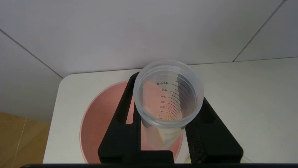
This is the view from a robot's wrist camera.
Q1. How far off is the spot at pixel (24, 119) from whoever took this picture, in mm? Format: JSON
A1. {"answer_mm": 1081}

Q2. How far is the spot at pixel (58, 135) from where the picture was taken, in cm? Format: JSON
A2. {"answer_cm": 29.5}

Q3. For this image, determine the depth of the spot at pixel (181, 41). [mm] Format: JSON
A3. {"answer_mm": 266}

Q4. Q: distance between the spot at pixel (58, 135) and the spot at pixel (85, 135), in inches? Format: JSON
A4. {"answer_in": 4.5}

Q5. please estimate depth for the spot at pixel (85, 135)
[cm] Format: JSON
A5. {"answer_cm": 22.1}

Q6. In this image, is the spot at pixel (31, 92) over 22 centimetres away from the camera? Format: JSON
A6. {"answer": true}

